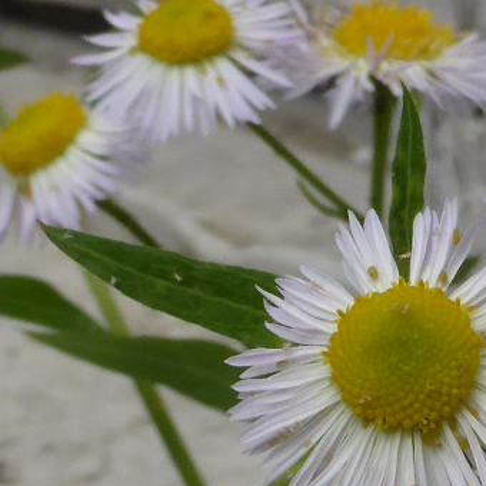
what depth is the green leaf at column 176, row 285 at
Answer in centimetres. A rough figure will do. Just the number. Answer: 10
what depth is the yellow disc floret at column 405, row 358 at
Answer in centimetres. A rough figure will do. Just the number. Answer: 9
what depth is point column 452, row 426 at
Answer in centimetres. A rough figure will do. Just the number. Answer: 9
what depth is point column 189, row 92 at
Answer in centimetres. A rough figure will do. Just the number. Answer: 13
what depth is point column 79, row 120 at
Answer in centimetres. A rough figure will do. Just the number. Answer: 14
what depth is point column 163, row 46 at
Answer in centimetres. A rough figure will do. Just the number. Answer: 13
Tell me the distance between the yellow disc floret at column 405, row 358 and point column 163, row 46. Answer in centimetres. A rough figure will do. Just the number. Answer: 5
